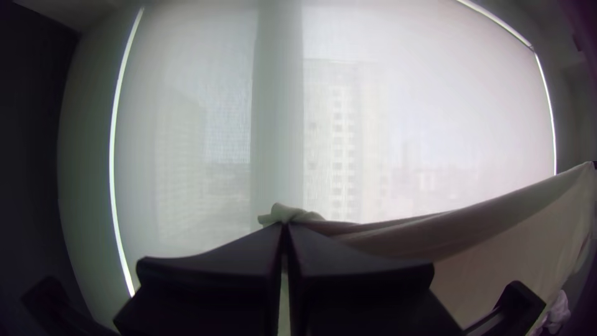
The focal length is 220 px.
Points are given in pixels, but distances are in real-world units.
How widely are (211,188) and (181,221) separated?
0.143 meters

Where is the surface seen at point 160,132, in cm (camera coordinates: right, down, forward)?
(-36.9, -11.8, 55.9)

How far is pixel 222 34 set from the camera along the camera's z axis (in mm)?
515

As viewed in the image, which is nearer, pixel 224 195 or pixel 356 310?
pixel 356 310

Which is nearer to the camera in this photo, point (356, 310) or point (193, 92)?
point (356, 310)

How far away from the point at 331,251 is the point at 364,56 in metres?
0.557

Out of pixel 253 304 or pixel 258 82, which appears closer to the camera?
pixel 253 304

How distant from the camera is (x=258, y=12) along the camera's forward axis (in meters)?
0.496

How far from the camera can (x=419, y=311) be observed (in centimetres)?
3.3

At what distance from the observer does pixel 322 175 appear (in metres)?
0.511

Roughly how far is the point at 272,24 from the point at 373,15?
0.957 feet

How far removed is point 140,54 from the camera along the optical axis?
22.18 inches

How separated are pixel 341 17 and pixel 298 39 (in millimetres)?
143

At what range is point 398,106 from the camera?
0.473m

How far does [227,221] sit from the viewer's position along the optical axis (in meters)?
0.539

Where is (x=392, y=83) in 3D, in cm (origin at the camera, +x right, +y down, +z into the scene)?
(28.0, -23.0, 46.8)

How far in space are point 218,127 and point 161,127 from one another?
0.648ft

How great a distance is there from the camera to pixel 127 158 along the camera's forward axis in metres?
0.583

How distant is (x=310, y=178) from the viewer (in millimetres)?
514

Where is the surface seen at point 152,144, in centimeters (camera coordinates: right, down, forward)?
(-40.2, -8.6, 56.5)

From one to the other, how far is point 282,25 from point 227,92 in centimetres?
24.4
